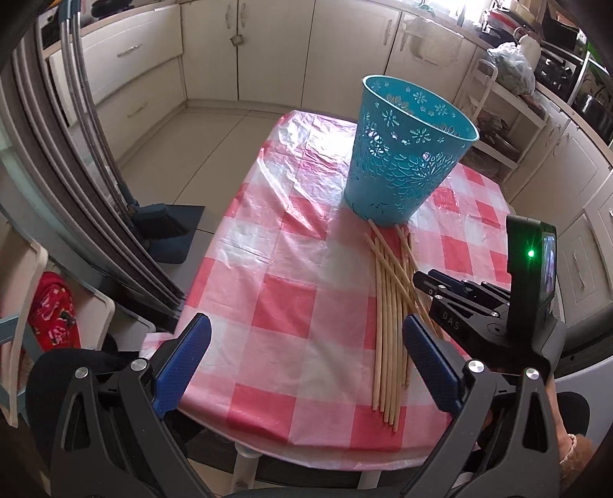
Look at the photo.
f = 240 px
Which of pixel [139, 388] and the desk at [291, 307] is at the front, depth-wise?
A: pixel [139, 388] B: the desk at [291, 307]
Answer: A
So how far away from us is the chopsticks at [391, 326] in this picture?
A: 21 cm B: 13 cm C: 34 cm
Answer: A
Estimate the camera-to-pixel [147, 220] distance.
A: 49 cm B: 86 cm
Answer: A
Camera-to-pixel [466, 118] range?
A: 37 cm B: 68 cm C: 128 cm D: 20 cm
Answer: D
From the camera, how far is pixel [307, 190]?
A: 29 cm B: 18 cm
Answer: A
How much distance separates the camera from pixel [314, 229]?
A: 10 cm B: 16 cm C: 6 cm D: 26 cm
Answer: D
